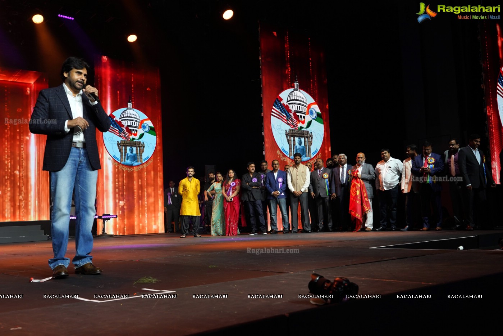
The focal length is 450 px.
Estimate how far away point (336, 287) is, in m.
1.523
